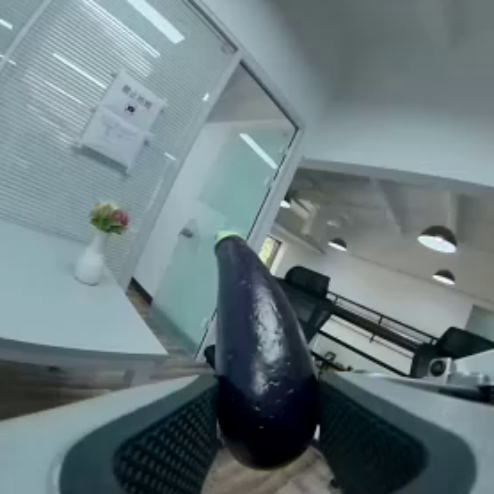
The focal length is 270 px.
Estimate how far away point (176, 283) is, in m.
2.775
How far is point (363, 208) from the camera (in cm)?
610.0
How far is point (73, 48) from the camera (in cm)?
99.9
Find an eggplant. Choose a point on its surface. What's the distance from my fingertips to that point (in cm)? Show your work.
Where the fingertips would meet: pixel (293, 368), depth: about 11.0 cm
Eggplant: pixel (260, 352), depth: about 11.2 cm
Ahead = object depth - fingertip depth = 11.2 - 11.0 = 0.2 cm
Right of the fingertips: about -1.4 cm
Down from the fingertips: about -0.6 cm
Straight-line distance = sqrt(ahead^2 + right^2 + down^2) = sqrt(0.2^2 + (-1.4)^2 + (-0.6)^2) = 1.5 cm
